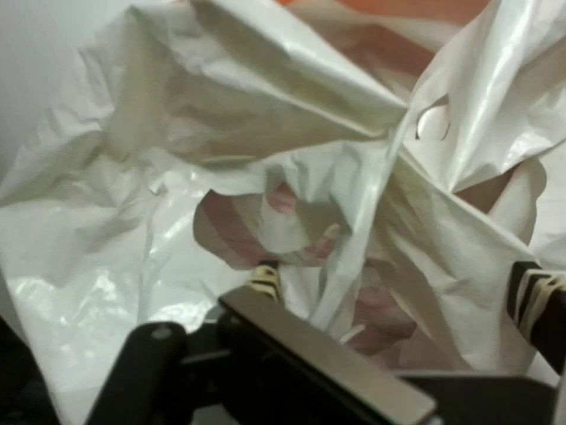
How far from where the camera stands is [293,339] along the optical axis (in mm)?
95

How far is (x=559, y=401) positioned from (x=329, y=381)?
42 millimetres

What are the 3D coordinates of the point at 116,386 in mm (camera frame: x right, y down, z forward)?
(-33, 34, 87)

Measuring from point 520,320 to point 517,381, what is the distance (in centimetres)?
6.8

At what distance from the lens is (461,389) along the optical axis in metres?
0.087

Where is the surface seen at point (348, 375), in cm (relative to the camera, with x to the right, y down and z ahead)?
(1.3, 3.2, 8.3)

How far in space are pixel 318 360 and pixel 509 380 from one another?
0.042m

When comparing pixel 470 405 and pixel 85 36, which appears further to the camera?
pixel 85 36

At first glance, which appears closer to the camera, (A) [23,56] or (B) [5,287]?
(A) [23,56]

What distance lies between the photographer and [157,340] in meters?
0.102

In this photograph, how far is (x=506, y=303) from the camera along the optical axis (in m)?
0.160

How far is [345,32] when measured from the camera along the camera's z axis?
214 mm

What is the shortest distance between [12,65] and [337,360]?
275mm

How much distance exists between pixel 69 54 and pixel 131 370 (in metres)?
0.225

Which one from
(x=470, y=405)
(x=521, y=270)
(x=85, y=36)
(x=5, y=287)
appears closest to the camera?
(x=470, y=405)

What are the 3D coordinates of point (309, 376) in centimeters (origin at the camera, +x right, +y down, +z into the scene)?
(0.5, 3.2, 8.3)

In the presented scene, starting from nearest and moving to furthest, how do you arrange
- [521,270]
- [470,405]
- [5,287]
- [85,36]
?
[470,405], [521,270], [85,36], [5,287]

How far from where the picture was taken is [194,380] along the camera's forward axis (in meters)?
0.110

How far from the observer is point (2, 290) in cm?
42.1

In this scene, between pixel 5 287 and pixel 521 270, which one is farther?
pixel 5 287

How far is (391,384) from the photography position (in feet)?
0.258

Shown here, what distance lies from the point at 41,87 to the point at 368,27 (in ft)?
0.653

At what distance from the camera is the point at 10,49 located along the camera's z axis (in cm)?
26.3
